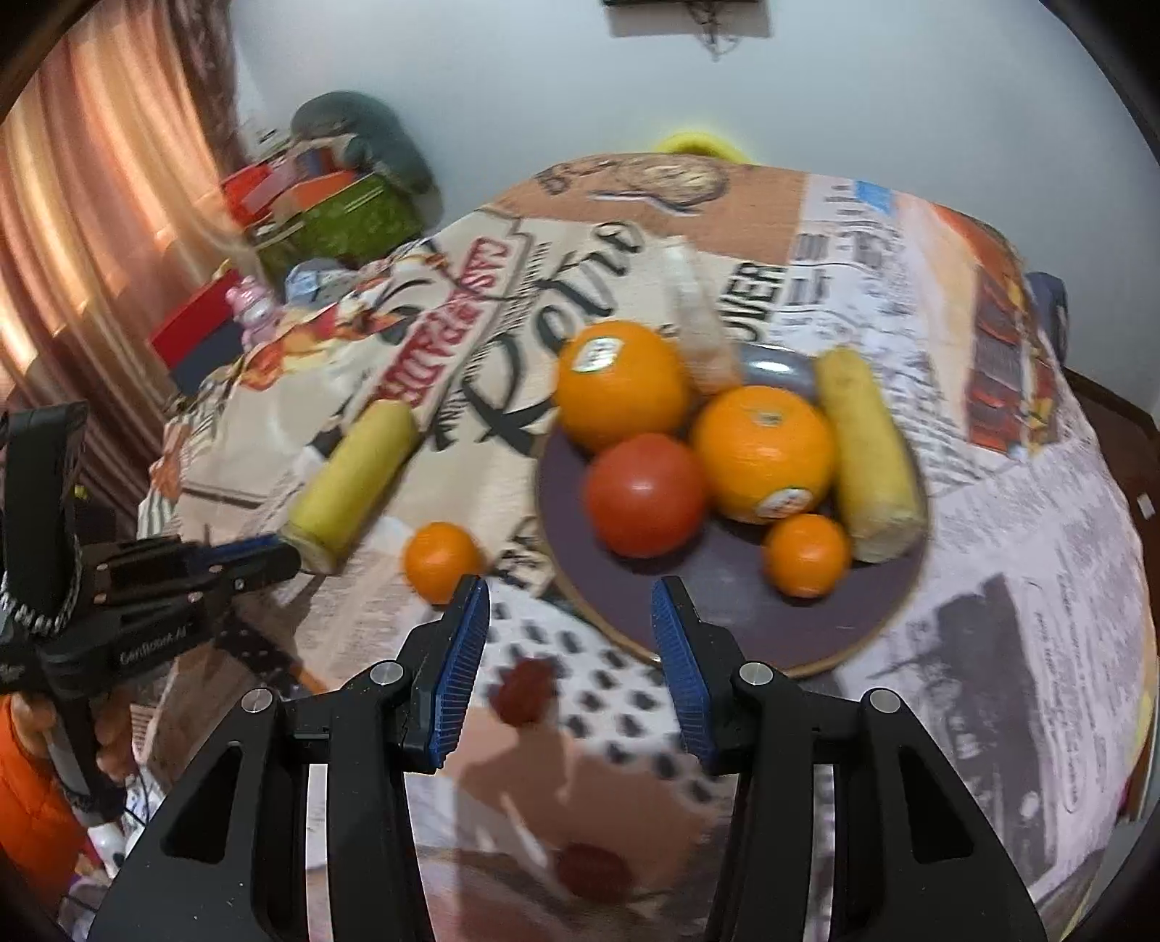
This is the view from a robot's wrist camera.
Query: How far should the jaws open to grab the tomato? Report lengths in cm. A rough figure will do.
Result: 5 cm
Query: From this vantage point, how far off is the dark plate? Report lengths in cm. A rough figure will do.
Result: 15 cm
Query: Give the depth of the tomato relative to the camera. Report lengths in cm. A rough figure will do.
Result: 16 cm
